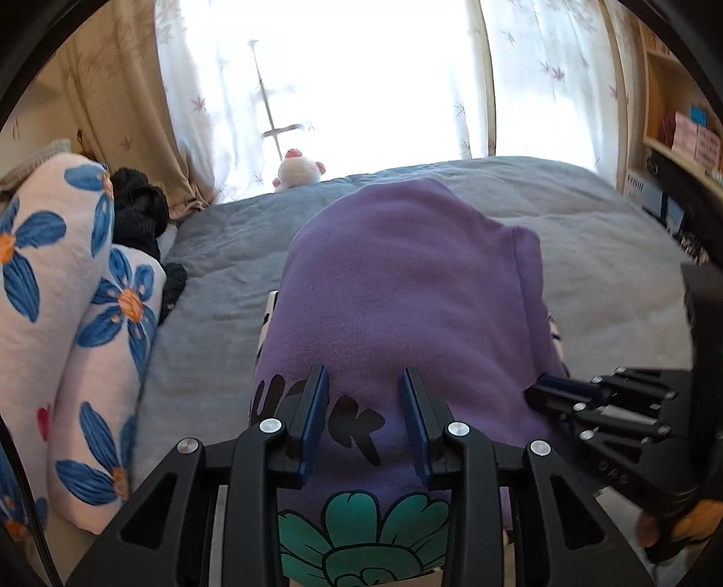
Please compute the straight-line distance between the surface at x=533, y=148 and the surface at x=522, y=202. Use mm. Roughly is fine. about 448 millimetres
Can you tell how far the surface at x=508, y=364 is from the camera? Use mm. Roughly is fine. about 156 millimetres
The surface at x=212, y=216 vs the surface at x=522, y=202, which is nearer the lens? the surface at x=522, y=202
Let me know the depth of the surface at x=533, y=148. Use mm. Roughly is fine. about 775 millimetres
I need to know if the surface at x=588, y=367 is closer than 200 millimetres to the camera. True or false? false
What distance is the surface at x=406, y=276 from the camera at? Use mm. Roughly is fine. about 151 millimetres
